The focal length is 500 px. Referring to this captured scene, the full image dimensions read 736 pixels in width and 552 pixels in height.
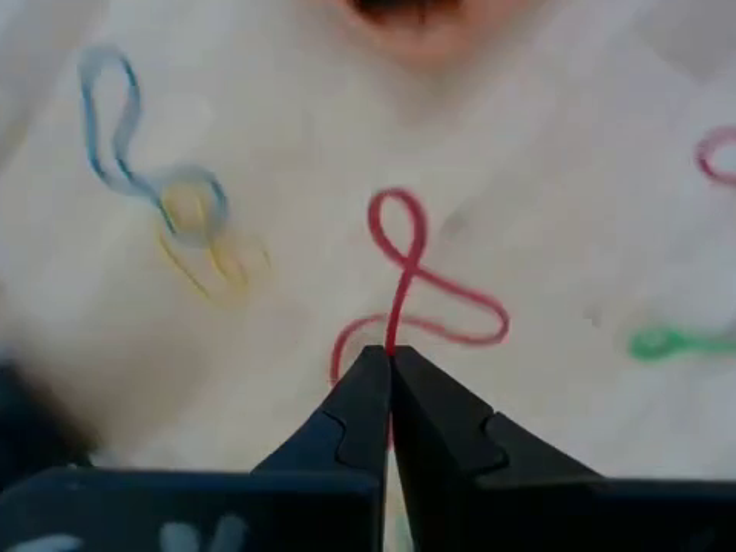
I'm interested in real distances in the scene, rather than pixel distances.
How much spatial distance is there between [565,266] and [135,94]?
0.264 m

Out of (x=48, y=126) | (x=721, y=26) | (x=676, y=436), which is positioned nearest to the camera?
(x=721, y=26)

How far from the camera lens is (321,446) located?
0.205 feet

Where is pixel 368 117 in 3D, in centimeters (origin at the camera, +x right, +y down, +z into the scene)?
(0.0, -8.7, 27.3)

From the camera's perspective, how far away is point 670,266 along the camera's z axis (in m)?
0.264

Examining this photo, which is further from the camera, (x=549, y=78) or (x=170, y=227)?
(x=170, y=227)

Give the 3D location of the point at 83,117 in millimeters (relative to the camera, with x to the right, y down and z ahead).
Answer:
(-176, -98, 293)

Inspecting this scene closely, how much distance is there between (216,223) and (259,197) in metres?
0.031

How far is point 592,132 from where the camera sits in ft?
0.856

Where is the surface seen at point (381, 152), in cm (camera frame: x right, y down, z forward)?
(0.6, -6.8, 27.5)

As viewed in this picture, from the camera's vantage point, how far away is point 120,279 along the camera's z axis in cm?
30.3

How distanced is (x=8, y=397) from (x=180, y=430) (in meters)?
0.118

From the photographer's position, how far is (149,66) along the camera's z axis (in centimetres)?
28.4

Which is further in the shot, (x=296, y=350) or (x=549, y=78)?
(x=296, y=350)

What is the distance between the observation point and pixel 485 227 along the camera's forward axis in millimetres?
273

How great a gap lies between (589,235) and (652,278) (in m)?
0.038

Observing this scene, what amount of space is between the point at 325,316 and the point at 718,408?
0.695 ft

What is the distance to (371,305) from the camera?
0.286m

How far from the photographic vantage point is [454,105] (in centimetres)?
26.7

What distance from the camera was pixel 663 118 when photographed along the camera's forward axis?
256 millimetres

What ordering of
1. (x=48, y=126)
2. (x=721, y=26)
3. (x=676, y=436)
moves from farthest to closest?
(x=48, y=126) > (x=676, y=436) > (x=721, y=26)

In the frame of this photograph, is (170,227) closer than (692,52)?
No

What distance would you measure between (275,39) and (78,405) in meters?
0.267
